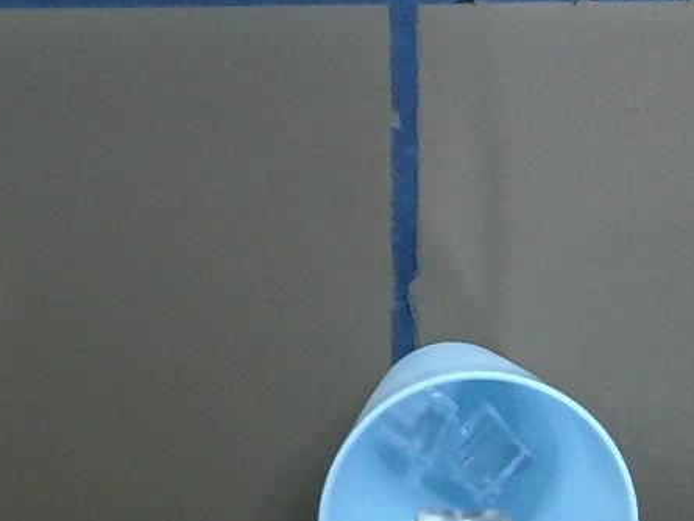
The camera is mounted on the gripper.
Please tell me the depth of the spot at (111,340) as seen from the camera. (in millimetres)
Approximately 262 millimetres.
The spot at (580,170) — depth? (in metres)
The camera is 0.243 metres from the spot at (580,170).
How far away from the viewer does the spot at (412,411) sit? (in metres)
It's roughly 0.247 metres from the lens.
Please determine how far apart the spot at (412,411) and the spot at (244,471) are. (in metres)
Around 0.065 metres.
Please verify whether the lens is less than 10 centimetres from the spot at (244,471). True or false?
false
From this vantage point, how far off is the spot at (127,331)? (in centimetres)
Looks like 26.1 centimetres.
